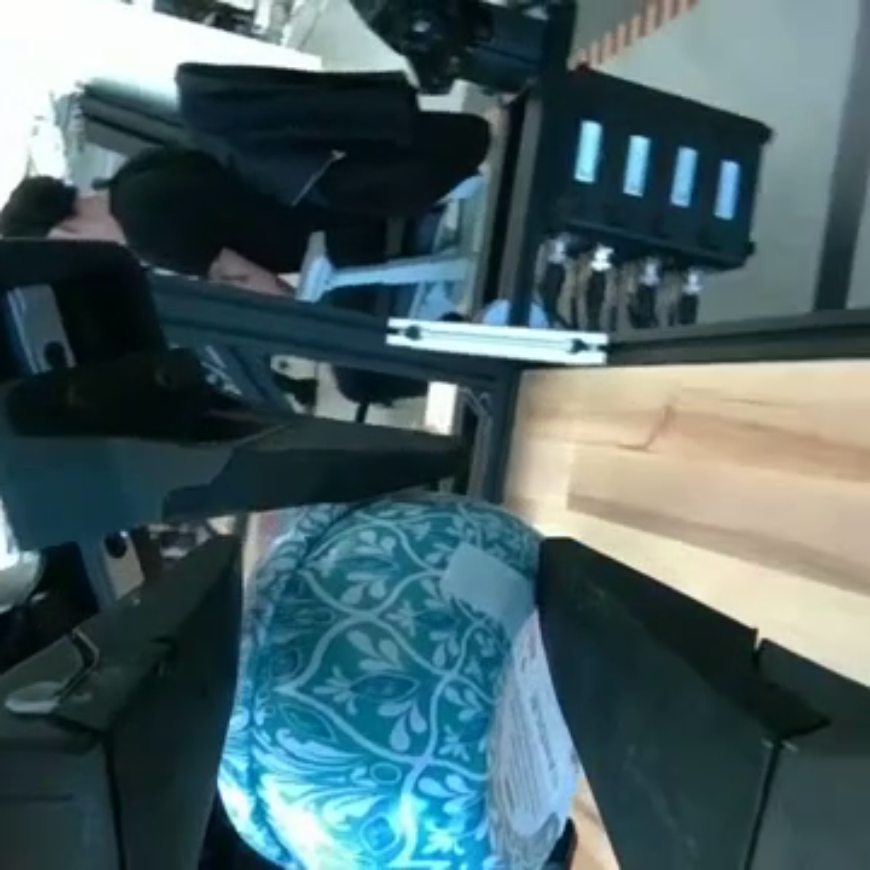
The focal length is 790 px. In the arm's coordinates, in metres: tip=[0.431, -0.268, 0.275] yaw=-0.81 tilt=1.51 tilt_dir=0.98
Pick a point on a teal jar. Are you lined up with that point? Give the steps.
Teal jar: at (383, 677)
Going straight down, the gripper lands at: (411, 578)
Error right in the picture ~ -0.002 m
Error up in the picture ~ -0.016 m
Picture right, in the arm's axes = (cos(yaw), sin(yaw)) = (cos(-0.81), sin(-0.81)) = (0.689, -0.724)
Picture up, in the arm's axes = (-sin(yaw), cos(yaw)) = (0.724, 0.689)
Move = error right * picture right + error up * picture up = -0.002 * (0.689, -0.724) + (-0.016) * (0.724, 0.689) = (-0.013, -0.010) m
Goal = tip + move = (0.431, -0.268) + (-0.013, -0.010) = (0.418, -0.278) m
Length of the move = sqrt((-0.013)**2 + (-0.010)**2) = 0.016 m
Lined up (within 0.02 m)? 0.016 < 0.02, so yes
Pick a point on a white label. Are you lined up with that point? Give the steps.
White label: at (511, 615)
Going straight down, the gripper lands at: (411, 578)
Error right in the picture ~ 0.004 m
Error up in the picture ~ -0.008 m
Picture right, in the arm's axes = (cos(yaw), sin(yaw)) = (cos(-0.81), sin(-0.81)) = (0.689, -0.724)
Picture up, in the arm's axes = (-sin(yaw), cos(yaw)) = (0.724, 0.689)
Move = error right * picture right + error up * picture up = 0.004 * (0.689, -0.724) + (-0.008) * (0.724, 0.689) = (-0.003, -0.008) m
Goal = tip + move = (0.431, -0.268) + (-0.003, -0.008) = (0.428, -0.276) m
Length of the move = sqrt((-0.003)**2 + (-0.008)**2) = 0.009 m
Lined up (within 0.02 m)? 0.009 < 0.02, so yes
